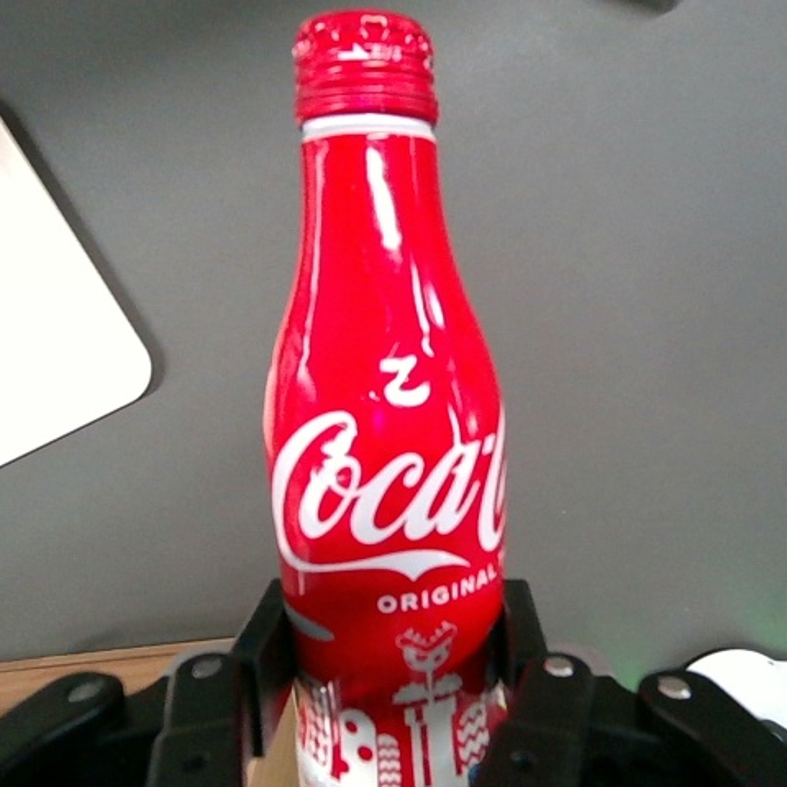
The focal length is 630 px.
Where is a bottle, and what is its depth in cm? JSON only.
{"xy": [384, 405], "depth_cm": 10.8}
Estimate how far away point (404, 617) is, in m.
0.115
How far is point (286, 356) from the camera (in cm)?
11.5
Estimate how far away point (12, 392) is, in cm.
53.1
